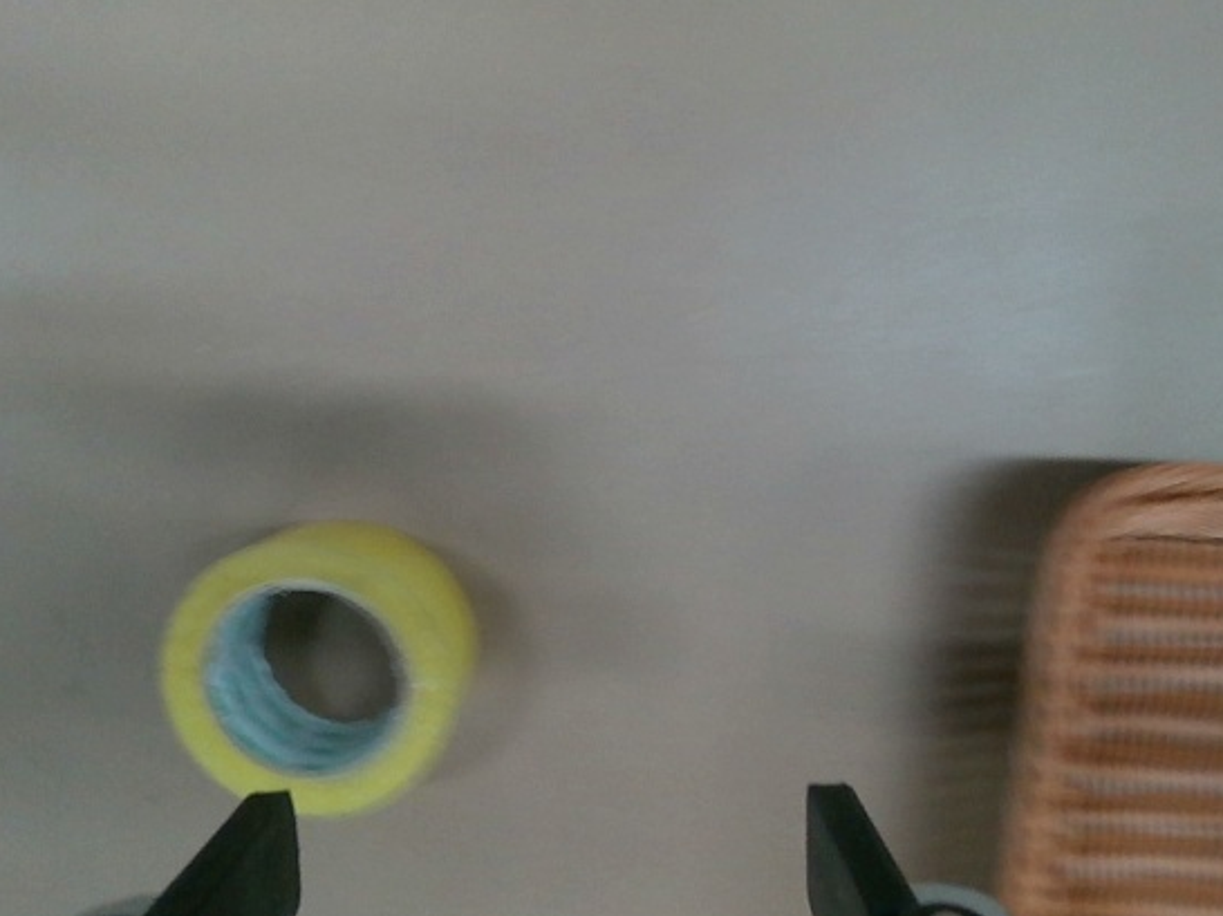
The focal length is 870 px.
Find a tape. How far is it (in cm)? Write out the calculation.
Pixel: (254, 740)
Opposite edges: (170, 619), (459, 703)
Apparent span = sqrt((459 - 170)^2 + (703 - 619)^2) = 301 px
Physical span: about 11.0 cm
Distance from the camera = focal length * physical span / apparent span = 870 * 11.0 / 301 = 31.8 cm
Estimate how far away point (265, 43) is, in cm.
33.2
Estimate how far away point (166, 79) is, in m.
0.335
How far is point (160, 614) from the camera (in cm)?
36.6
